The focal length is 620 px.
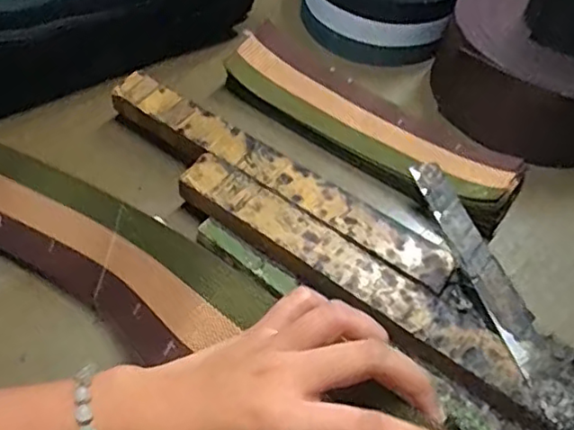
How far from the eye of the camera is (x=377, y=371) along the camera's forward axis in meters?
0.273

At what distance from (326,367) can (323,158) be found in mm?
337

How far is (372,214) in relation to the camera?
1.597ft

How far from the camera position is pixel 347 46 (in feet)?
2.154

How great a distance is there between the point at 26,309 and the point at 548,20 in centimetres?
50.6

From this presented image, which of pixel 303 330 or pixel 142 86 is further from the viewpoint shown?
pixel 142 86

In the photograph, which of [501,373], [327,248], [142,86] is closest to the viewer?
[501,373]

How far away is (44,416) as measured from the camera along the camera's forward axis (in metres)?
0.287

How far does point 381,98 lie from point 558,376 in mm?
302

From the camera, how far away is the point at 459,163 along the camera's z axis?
550 mm

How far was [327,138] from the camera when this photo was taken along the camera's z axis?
0.581 meters

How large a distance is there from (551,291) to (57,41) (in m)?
0.465

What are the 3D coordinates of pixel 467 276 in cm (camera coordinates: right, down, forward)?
(12.8, 4.5, 46.3)

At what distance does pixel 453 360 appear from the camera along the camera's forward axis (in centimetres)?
42.1

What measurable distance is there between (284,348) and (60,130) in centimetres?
36.5

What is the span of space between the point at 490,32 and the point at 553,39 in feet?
0.177

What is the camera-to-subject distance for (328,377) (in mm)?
268

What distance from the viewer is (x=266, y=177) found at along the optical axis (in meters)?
0.498

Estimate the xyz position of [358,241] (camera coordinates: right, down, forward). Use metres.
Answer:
(0.052, 0.020, 0.472)

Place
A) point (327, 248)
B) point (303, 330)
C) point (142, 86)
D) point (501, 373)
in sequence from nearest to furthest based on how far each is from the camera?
point (303, 330), point (501, 373), point (327, 248), point (142, 86)

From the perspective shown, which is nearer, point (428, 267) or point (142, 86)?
point (428, 267)

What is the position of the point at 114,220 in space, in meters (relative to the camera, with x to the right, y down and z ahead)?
(-0.122, 0.004, 0.425)

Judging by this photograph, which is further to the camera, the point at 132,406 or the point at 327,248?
the point at 327,248
